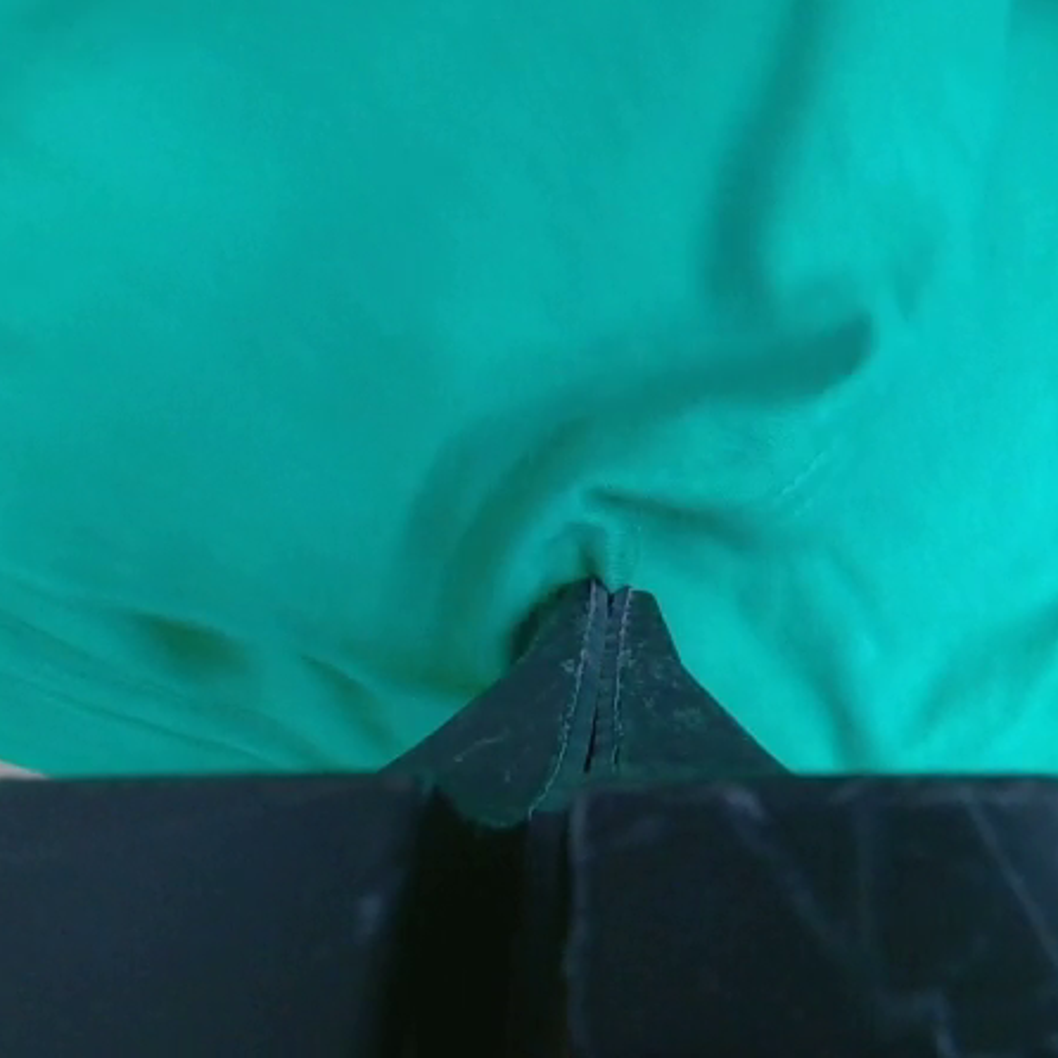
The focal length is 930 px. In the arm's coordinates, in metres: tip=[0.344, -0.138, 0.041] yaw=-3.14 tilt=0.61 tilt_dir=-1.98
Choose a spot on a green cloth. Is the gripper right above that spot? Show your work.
Green cloth: at (904, 297)
Where the gripper would land: (585, 554)
Gap right in the image ≈ 0.062 m
Gap up in the image ≈ 0.043 m
Image right, in the arm's axes = (cos(yaw), sin(yaw)) = (cos(-3.14), sin(-3.14)) = (-1.000, -0.002)
Image up, in the arm's axes = (-sin(yaw), cos(yaw)) = (0.002, -1.000)
Move = gap right × image right + gap up × image up = 0.062 × (-1.000, -0.002) + 0.043 × (0.002, -1.000) = (-0.062, -0.043) m
Target = tip + move = (0.344, -0.138) + (-0.062, -0.043) = (0.282, -0.181) m
Length of the move = √((-0.062)² + (-0.043)²) = 0.075 m
Lined up (within 0.02 m)? 0.075 ≥ 0.02, so no
